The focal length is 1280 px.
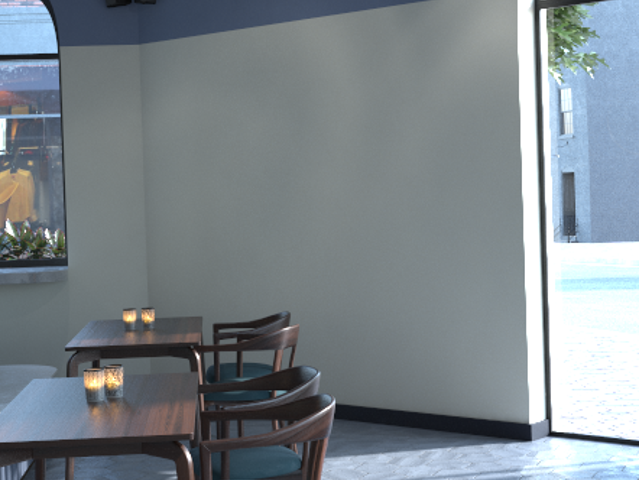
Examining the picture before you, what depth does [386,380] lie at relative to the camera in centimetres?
830

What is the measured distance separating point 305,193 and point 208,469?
4.64 m

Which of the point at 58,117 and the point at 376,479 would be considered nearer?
the point at 376,479

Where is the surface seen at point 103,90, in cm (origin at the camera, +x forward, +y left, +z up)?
(966, 164, 113)

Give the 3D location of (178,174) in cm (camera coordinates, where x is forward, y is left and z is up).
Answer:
(946, 104, 49)

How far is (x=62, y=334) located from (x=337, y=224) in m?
2.52

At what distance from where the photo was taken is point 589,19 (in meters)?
7.47

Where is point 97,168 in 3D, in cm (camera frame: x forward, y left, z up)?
(968, 168, 54)

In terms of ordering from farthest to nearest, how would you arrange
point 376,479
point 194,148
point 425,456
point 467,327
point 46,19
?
point 46,19 > point 194,148 > point 467,327 > point 425,456 > point 376,479

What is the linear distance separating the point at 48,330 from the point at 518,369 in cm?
382

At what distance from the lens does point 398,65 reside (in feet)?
26.6

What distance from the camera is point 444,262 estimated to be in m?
7.96

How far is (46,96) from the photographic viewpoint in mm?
10115

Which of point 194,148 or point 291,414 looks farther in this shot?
point 194,148

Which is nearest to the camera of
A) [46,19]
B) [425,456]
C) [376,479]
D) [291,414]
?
[291,414]

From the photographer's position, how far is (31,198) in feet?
33.2

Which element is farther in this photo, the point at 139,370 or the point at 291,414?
the point at 139,370

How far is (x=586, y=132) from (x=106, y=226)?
388 cm

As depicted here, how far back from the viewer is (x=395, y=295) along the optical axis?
27.0ft

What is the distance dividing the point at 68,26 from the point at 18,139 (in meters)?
1.07

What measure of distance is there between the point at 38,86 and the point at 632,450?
215 inches

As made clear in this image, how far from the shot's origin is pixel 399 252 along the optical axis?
322 inches

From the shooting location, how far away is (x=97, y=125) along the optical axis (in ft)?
31.7
